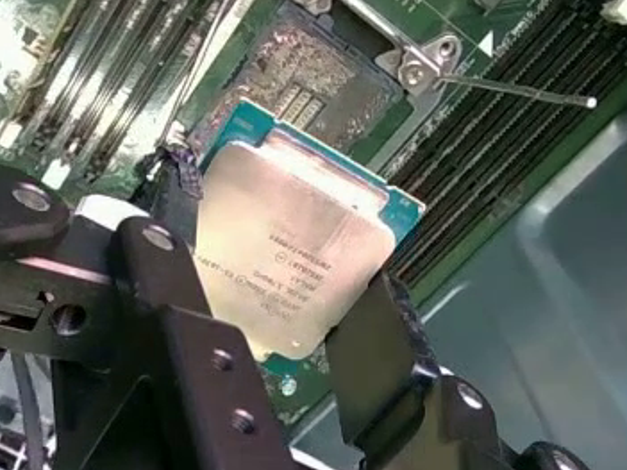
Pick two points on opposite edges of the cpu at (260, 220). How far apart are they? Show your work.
Physical span ≈ 4.3 cm
Endpoints: (204, 179), (360, 293)
Span in pixels = √((360 - 204)² + (293 - 179)²) = 193 px
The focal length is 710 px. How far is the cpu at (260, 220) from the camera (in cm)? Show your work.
Distance = focal length × physical span / span in pixels = 710 × 4.3 / 193 = 15.8 cm
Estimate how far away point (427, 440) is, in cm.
11.4
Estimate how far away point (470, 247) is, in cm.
27.3
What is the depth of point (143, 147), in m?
0.25
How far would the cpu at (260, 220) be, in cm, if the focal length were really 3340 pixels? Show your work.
Distance = focal length × physical span / span in pixels = 3340 × 4.3 / 193 = 74.4 cm
